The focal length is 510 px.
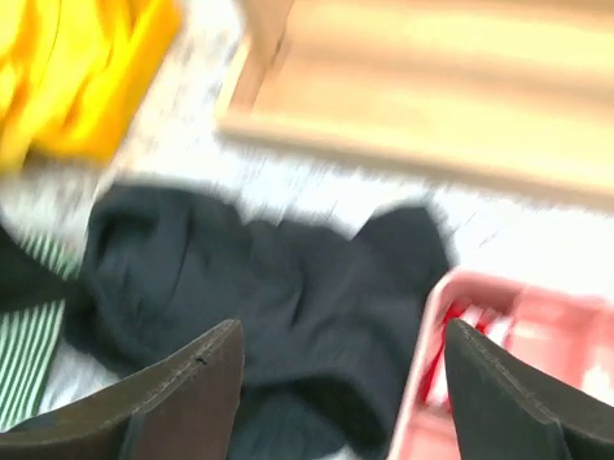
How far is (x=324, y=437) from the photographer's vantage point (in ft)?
1.327

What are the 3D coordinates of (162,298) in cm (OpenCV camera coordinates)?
(-12.8, 6.2, 46.2)

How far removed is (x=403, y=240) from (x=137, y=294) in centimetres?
24.3

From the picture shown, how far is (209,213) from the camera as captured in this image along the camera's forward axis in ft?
1.589

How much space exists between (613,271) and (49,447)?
487 millimetres

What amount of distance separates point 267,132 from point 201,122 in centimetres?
12.1

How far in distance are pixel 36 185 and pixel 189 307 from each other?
27.5 centimetres

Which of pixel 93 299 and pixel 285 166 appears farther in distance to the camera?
pixel 285 166

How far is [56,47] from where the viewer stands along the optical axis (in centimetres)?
57.6

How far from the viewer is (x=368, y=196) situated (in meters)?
0.514

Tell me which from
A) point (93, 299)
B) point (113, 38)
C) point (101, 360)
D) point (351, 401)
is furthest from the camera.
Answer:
point (113, 38)

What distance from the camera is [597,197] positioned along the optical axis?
43.1cm

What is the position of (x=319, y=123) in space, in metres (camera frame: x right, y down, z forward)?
(0.014, -0.113, 0.553)

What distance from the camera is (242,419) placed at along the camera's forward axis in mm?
431

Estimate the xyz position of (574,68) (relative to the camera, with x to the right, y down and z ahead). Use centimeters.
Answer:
(27.8, -16.8, 51.7)

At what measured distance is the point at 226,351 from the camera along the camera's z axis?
0.129 m

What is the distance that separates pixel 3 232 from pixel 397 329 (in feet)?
0.956

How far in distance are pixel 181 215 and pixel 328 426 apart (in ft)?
0.770

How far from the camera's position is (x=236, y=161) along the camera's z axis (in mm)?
562

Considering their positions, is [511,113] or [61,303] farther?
[511,113]

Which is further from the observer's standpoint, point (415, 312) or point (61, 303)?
point (61, 303)

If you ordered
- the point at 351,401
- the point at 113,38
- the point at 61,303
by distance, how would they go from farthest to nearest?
1. the point at 113,38
2. the point at 61,303
3. the point at 351,401

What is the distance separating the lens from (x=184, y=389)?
0.097 meters
